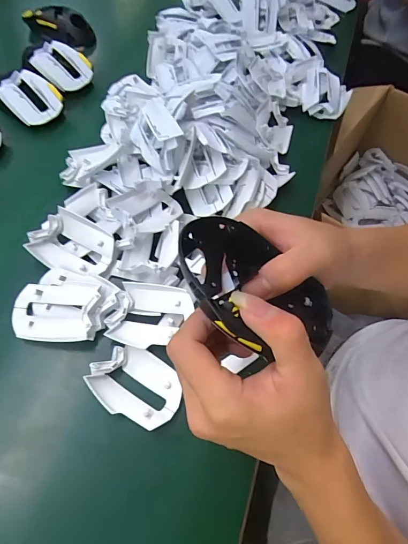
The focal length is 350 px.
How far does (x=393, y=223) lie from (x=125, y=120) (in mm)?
538

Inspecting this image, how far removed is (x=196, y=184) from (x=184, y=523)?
319mm

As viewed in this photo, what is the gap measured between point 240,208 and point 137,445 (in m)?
0.27

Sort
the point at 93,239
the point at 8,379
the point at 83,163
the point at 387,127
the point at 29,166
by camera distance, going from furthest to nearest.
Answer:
the point at 387,127, the point at 29,166, the point at 83,163, the point at 93,239, the point at 8,379

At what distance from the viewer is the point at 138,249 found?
0.38 metres

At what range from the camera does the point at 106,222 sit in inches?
14.92

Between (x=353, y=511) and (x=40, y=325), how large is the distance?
0.935 ft

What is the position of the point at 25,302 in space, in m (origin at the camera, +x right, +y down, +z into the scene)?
(-0.171, 0.030, 0.334)

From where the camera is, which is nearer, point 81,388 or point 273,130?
point 81,388

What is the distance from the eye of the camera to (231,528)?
28.6cm

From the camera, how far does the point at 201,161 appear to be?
0.40 m

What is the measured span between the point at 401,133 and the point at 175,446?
2.883 feet

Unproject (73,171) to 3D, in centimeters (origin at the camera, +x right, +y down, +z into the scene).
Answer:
(-15.5, -11.9, 41.2)

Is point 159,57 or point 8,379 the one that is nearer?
point 8,379

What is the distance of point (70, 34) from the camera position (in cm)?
54.6

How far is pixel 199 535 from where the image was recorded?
0.28 metres

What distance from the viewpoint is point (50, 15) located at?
528mm

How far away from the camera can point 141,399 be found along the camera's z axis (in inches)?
12.20

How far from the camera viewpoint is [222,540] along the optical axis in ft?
0.93

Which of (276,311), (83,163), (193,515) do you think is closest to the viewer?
(276,311)

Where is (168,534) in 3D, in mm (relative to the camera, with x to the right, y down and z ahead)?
(-28, 212, 282)

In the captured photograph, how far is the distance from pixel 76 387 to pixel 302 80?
0.52 metres
